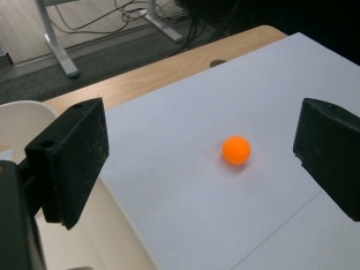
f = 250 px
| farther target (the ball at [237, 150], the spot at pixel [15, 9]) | The spot at pixel [15, 9]. |
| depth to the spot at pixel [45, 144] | 0.072 metres. |
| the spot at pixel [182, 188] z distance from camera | 0.334 metres. |
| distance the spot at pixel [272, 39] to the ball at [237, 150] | 0.447 metres. |
